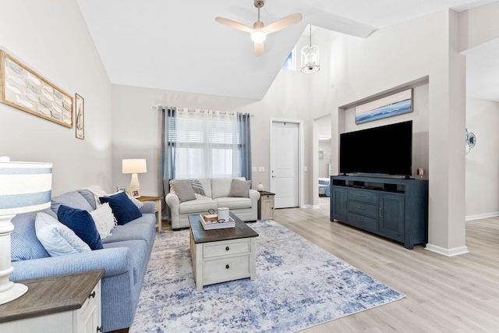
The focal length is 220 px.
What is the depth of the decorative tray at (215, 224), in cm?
234.4
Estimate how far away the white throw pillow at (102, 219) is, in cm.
221.7
